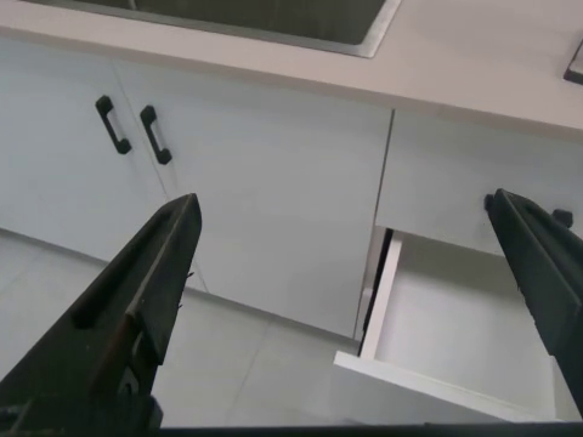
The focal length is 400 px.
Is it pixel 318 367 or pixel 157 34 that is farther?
pixel 318 367

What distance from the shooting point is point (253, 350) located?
105.3cm

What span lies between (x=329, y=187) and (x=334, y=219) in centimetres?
7.3

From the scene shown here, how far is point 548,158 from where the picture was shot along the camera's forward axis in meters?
0.43

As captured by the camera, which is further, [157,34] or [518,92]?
[157,34]

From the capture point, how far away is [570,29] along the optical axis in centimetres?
52.1

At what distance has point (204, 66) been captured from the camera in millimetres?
489

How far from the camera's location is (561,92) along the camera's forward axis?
0.43m

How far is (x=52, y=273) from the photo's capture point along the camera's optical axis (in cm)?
123.5

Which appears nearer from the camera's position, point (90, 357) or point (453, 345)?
point (90, 357)

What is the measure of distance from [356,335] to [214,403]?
38.6 centimetres

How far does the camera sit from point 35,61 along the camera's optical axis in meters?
0.61

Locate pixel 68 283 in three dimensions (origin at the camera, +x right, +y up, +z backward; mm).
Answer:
(-661, -193, -1212)

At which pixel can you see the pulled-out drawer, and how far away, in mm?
(464, 328), 683 mm

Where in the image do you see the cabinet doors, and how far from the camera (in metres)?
(272,206), 0.680 metres

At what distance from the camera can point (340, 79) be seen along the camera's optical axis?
450 mm

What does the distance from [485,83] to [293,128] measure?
0.24 metres

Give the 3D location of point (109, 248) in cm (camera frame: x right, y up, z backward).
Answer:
(-46.4, -7.6, -104.3)

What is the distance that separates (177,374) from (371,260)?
2.060 ft
